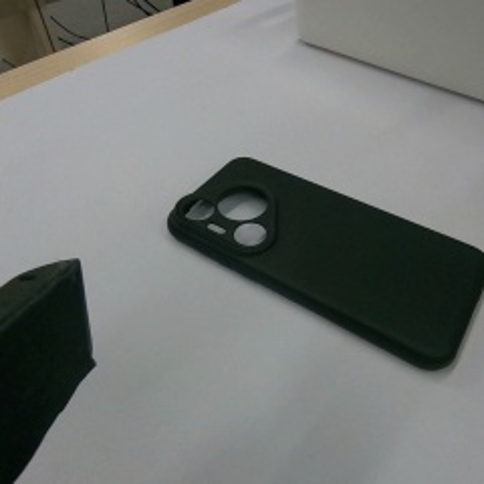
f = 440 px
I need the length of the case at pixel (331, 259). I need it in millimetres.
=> It's 165 millimetres long.
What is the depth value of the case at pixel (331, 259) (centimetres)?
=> The depth is 22.9 centimetres.
